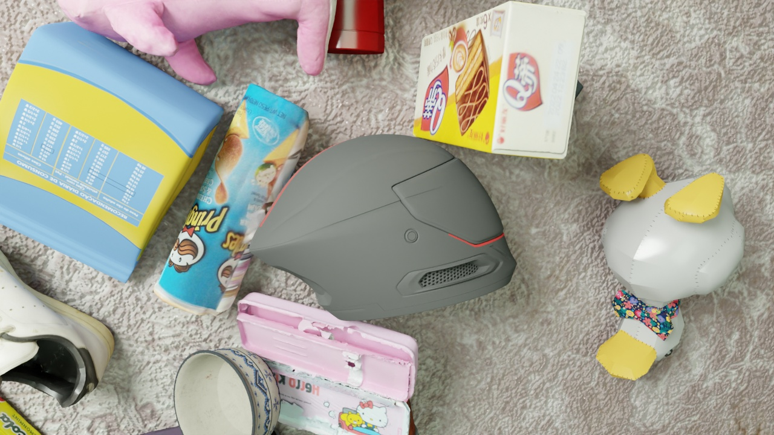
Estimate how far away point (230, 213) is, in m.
0.52
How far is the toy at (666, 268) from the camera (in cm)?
64.6
